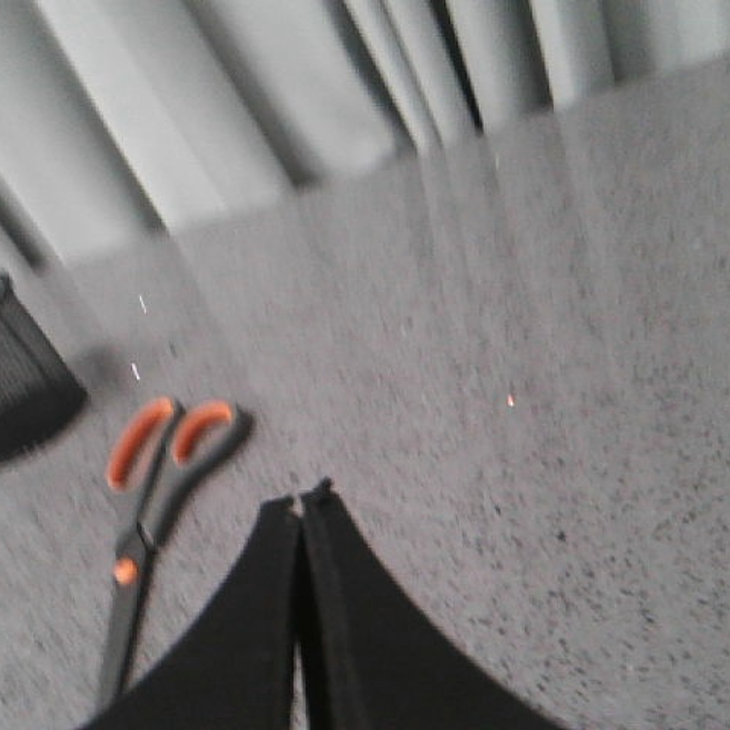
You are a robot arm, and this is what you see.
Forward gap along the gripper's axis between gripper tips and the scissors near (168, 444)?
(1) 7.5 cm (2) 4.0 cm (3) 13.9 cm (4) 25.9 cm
4
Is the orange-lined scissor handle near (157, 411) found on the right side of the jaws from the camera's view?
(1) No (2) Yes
1
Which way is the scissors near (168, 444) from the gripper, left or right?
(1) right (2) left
2
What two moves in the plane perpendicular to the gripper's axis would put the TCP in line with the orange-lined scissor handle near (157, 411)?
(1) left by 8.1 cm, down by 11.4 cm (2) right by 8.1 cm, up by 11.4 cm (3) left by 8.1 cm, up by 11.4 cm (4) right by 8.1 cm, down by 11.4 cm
1
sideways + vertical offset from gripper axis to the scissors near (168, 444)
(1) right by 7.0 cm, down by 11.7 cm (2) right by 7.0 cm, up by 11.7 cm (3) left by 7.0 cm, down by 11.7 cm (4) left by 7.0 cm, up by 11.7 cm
3
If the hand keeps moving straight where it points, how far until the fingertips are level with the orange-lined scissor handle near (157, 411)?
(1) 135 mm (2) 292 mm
2
